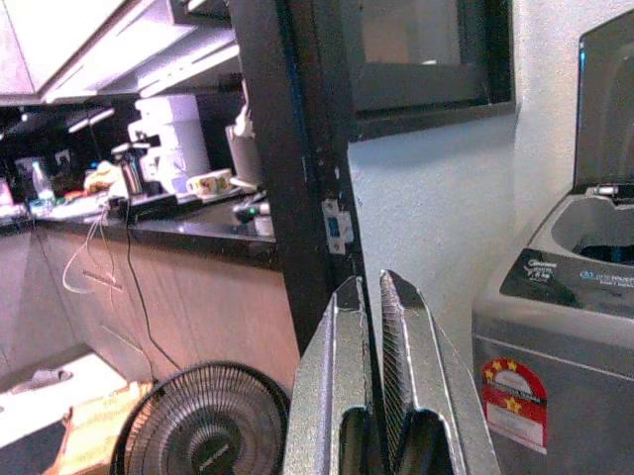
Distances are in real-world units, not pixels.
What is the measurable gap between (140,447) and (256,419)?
20.5cm

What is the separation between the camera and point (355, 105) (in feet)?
1.59

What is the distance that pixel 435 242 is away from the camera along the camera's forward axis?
61.2 cm

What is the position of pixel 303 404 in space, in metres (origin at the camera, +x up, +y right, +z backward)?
(-0.028, -0.003, -0.069)

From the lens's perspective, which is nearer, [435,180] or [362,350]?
[362,350]

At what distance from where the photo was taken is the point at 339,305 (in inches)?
3.55

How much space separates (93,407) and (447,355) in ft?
5.27

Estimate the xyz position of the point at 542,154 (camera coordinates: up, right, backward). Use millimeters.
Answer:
(196, 515, -945)

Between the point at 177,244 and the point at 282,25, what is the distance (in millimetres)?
648

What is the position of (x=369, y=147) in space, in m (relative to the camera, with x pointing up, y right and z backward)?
(0.109, 0.058, -0.487)

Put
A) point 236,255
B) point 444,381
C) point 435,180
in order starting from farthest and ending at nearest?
point 236,255
point 435,180
point 444,381

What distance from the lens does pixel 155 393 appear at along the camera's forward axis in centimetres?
70.8

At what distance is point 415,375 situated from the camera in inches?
2.82

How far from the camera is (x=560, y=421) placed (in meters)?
0.46

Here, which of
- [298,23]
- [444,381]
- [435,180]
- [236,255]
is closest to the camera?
[444,381]

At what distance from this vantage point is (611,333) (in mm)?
407

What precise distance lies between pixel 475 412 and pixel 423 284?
1.749 ft

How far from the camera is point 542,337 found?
456 millimetres

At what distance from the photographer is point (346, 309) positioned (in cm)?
8.9

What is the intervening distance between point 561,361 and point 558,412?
6.3cm

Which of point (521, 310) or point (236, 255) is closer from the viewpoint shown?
point (521, 310)

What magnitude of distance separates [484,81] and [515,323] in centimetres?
54.1
